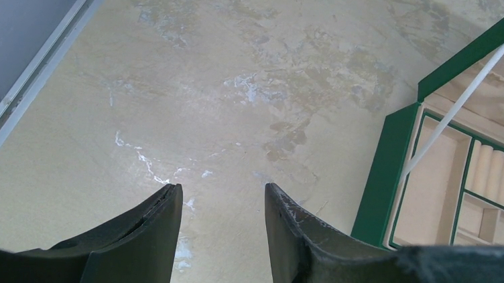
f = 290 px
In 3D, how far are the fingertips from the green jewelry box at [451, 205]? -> 30 centimetres away.
